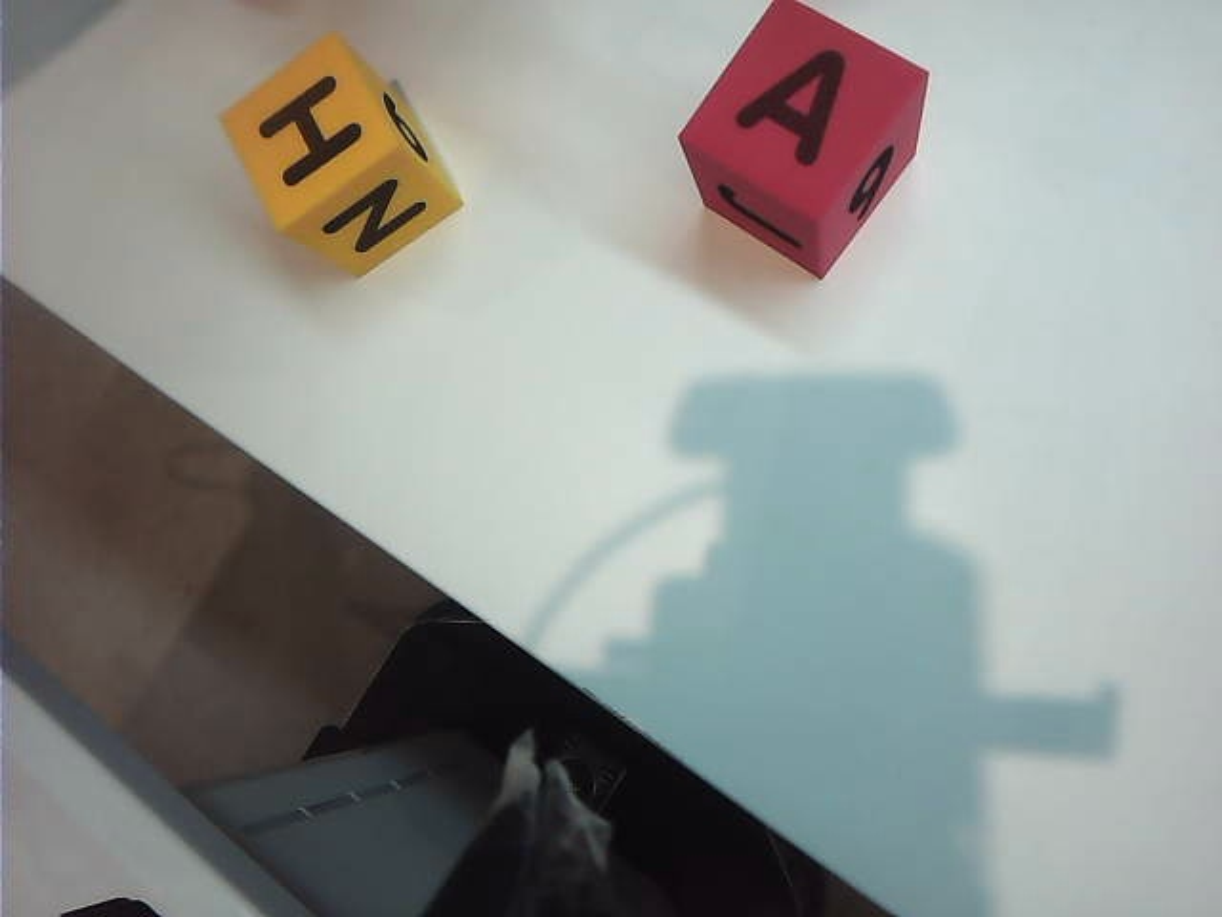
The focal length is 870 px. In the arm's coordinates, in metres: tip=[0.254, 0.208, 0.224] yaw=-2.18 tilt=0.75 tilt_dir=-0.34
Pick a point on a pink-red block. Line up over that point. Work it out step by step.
Pink-red block: at (804, 132)
Spot straight below the gripper: (742, 668)
Gap right in the image ≈ 0.025 m
Gap up in the image ≈ 0.151 m
Image right, in the arm's axes = (cos(yaw), sin(yaw)) = (cos(-2.18), sin(-2.18)) = (-0.572, -0.820)
Image up, in the arm's axes = (-sin(yaw), cos(yaw)) = (0.820, -0.572)
Move = gap right * image right + gap up * image up = 0.025 * (-0.572, -0.820) + 0.151 * (0.820, -0.572) = (0.110, -0.107) m
Goal = tip + move = (0.254, 0.208) + (0.110, -0.107) = (0.364, 0.101) m
Distance to move = sqrt(0.110^2 + (-0.107)^2) = 0.153 m
Lined up before the move (within 0.02 m)? 0.153 >= 0.02, so no
